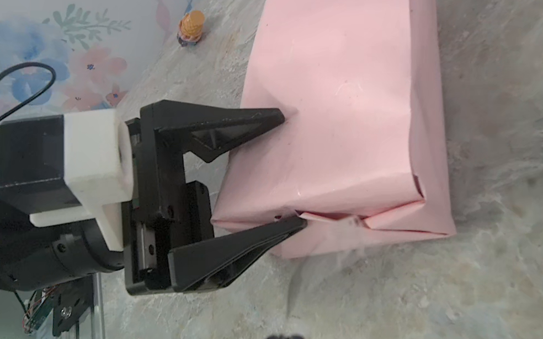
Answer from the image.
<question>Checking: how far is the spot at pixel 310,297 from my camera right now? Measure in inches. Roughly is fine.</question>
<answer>11 in</answer>
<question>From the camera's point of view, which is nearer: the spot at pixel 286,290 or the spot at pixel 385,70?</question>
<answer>the spot at pixel 385,70</answer>
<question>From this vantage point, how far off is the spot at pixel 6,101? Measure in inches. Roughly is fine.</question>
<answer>27 in</answer>
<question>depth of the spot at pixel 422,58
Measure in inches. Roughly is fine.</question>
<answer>8 in</answer>
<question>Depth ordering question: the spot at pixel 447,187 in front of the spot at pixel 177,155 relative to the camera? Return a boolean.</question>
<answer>true</answer>
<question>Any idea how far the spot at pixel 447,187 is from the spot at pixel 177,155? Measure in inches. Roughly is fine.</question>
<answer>7 in</answer>
